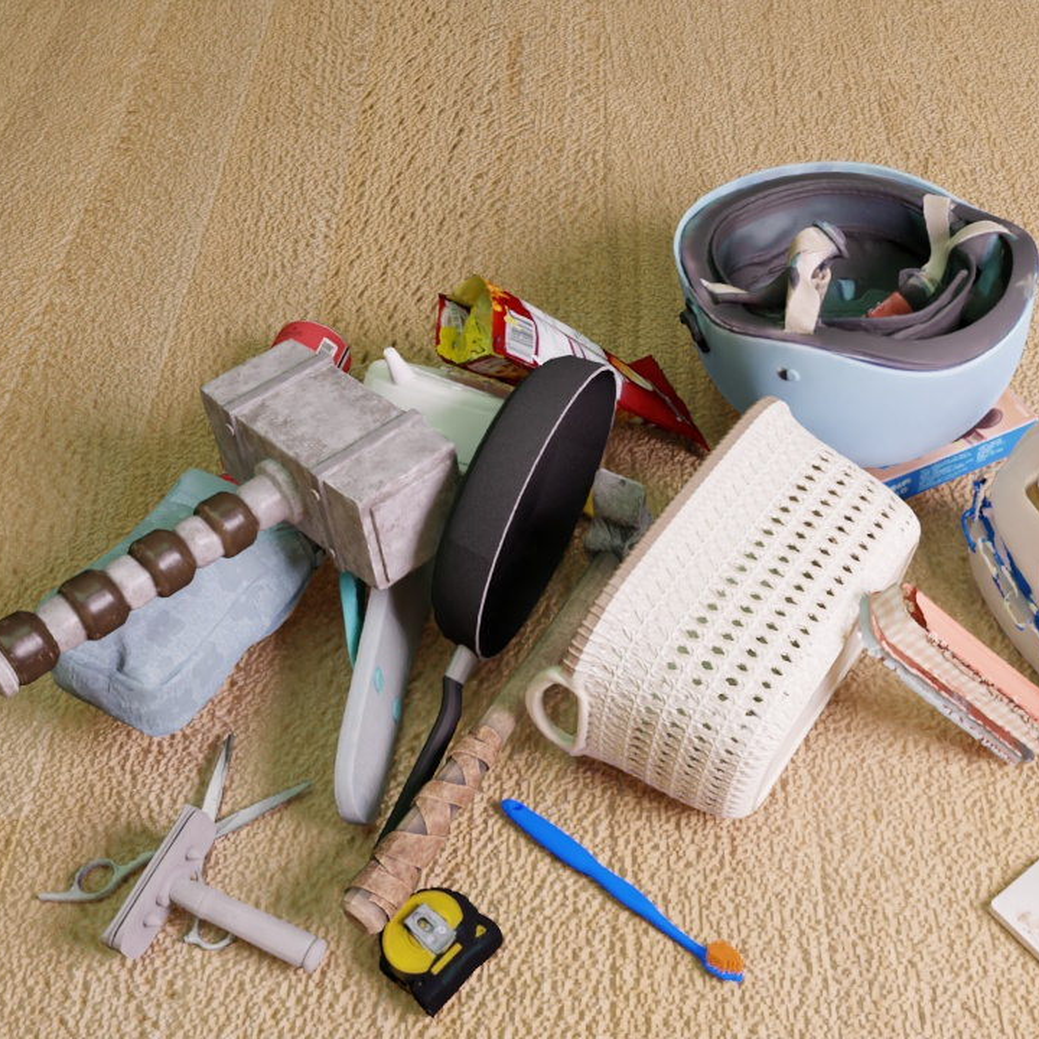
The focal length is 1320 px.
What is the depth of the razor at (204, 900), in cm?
76.4
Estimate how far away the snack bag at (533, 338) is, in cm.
97.2
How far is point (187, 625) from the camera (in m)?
0.814
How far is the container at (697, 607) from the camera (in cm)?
80.5
